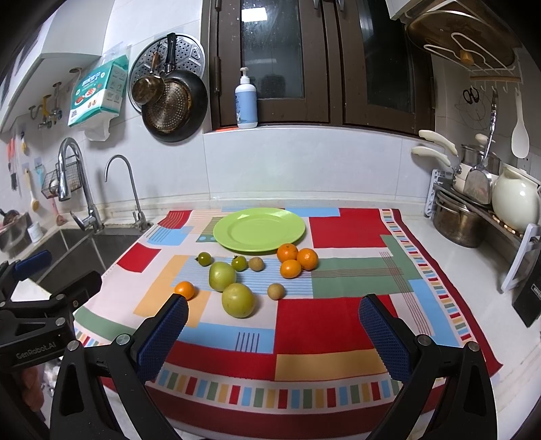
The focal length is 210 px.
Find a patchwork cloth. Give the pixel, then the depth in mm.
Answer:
(338,325), 263 mm

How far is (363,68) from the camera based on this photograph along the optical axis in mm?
446

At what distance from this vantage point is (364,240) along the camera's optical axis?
45.6 cm

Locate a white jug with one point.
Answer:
(515, 199)

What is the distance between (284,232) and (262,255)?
9.3 centimetres

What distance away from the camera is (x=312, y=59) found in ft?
1.49

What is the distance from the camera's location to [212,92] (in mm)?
518

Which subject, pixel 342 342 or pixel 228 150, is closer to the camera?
pixel 342 342

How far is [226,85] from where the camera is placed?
511 mm

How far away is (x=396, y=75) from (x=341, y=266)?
63.7cm

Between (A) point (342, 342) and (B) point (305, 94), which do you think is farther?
(B) point (305, 94)

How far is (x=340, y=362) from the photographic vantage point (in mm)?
210

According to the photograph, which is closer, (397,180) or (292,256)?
(292,256)

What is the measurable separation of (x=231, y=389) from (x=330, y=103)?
69.3cm

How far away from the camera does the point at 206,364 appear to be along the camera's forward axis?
8.35 inches

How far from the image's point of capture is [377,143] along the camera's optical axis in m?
0.51

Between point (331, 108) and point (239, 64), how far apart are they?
313mm

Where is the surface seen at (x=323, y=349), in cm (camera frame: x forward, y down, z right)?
(23.0, 14.8, 6.4)

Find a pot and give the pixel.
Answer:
(460, 220)

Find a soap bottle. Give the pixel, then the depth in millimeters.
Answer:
(246, 102), 486 millimeters

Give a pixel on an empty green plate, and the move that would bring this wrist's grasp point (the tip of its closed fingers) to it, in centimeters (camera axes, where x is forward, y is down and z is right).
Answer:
(260, 230), offset (37.9, -4.2, -3.3)

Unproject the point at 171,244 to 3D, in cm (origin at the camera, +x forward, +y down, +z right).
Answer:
(47.0, 2.9, -25.0)
